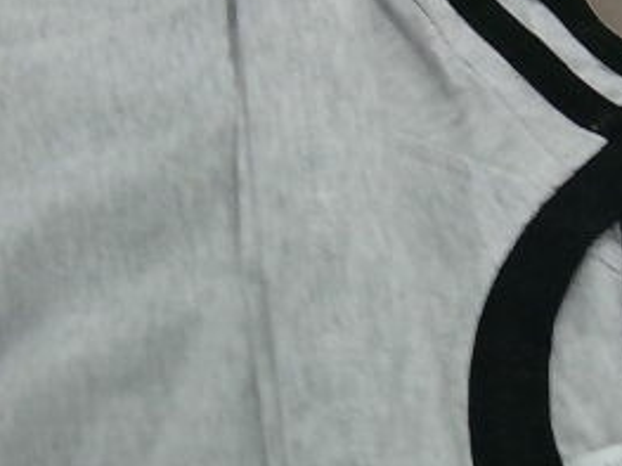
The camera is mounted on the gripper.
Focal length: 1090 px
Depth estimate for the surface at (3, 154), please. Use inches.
12.5 inches
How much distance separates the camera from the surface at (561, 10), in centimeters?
30.8 centimeters
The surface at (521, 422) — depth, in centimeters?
25.2 centimeters
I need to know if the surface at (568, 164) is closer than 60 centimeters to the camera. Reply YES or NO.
YES
